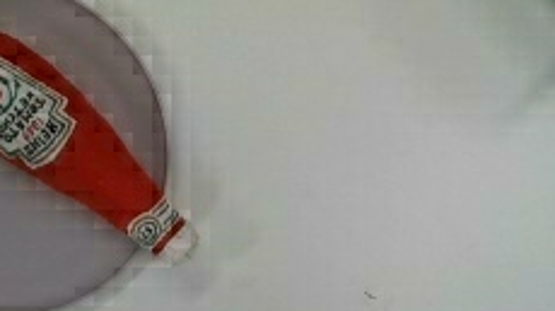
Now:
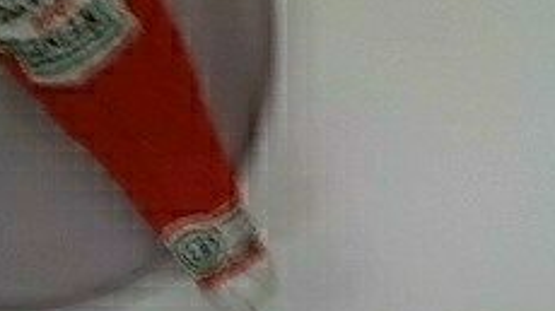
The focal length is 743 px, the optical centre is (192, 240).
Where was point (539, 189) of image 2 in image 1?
[412, 165]
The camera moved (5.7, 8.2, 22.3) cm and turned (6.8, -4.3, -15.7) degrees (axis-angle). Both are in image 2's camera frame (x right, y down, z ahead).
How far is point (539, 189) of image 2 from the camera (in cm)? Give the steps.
In image 1: (412, 165)
Lens distortion: small
Corrected for the turn = (412, 165) rotated by (-6.8, 4.3, 15.7) degrees = (474, 323)
Parallax in y = 323 - 189 = 134 px
Pixels from centre = 323 - 240 = 83 px
Depth = (focal length * move down - pixels from centre * move ahead) / parallax = (743 * 8.2 - 83 * 22.3) / 134 = (6092.6 - 1850.9) / 134 = 4241.7 / 134 = 31.7 cm
